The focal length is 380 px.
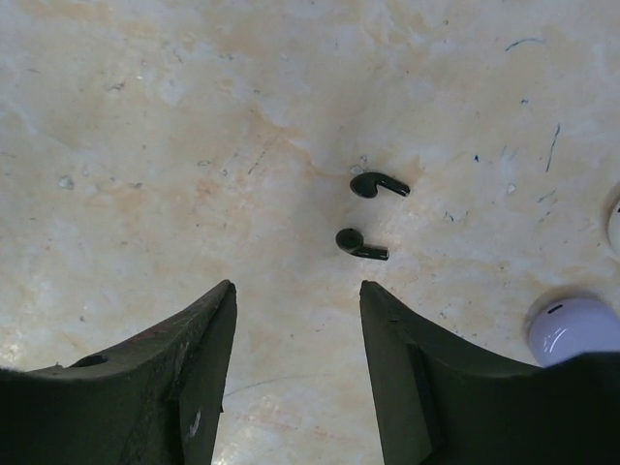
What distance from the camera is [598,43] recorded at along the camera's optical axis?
18.3 centimetres

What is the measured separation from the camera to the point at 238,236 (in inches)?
8.82

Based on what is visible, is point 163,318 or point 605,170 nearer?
point 605,170

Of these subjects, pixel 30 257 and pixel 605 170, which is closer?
pixel 605 170

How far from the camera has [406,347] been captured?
0.278 ft

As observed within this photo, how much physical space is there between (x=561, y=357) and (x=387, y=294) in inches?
6.10

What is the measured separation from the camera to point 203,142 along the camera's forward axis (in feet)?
0.688

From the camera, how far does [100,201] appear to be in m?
0.224

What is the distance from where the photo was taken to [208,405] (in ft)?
0.346

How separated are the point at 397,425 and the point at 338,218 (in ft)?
0.444

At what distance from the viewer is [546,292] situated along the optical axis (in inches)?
8.67

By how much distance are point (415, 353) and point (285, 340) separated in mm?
171

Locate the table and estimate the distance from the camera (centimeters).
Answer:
(145, 144), 21.2 centimeters

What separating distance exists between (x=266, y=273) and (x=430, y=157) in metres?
0.114

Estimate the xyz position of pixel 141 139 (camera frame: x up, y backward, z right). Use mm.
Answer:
(54, -212, -94)

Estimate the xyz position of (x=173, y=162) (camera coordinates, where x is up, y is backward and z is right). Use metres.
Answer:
(0.042, -0.214, -0.077)

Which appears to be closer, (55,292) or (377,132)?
(377,132)

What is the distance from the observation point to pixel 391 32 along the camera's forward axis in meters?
0.188
